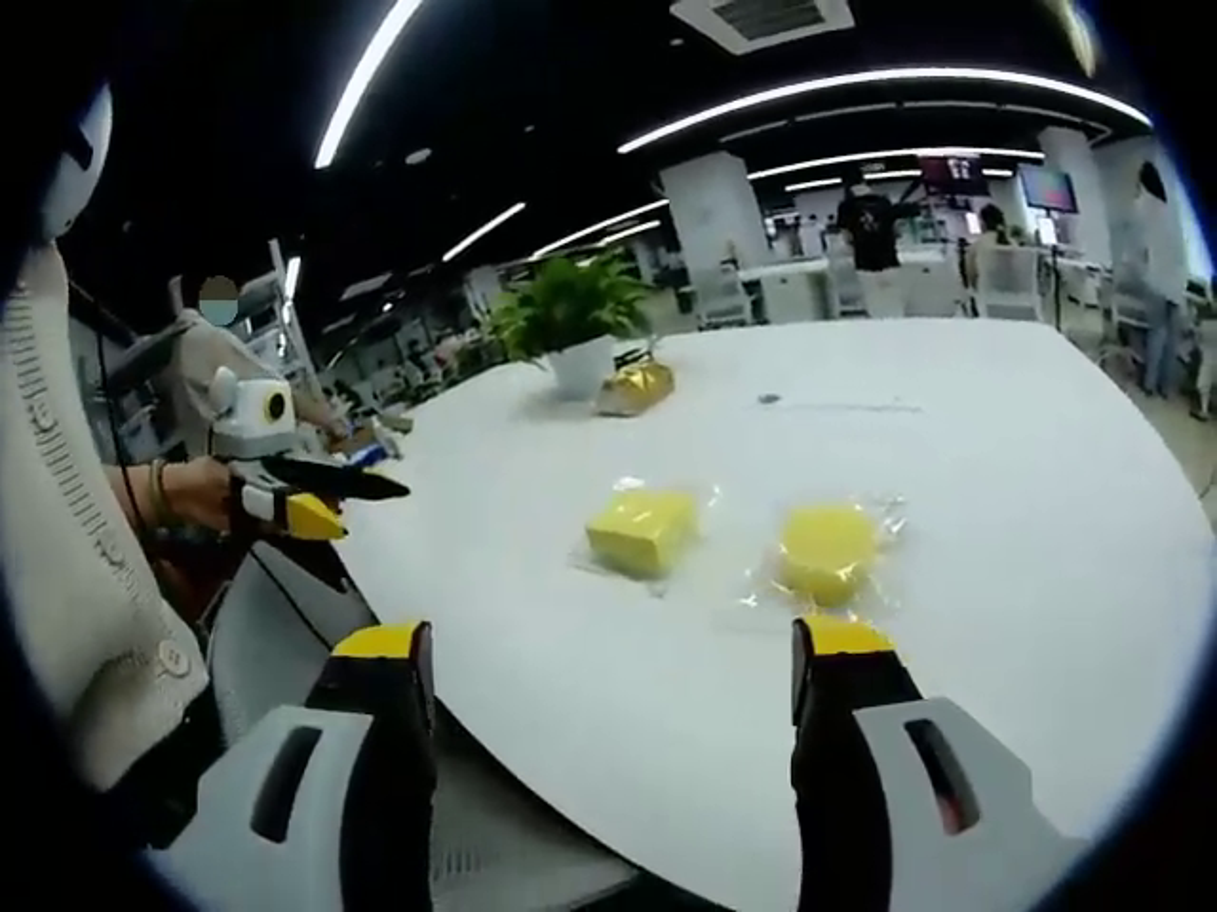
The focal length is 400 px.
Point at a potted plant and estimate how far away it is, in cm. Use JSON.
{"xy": [560, 318], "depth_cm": 79.8}
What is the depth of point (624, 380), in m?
0.728
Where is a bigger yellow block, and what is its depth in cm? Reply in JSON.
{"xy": [643, 531], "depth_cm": 34.5}
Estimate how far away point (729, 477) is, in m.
0.451
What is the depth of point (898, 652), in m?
0.188
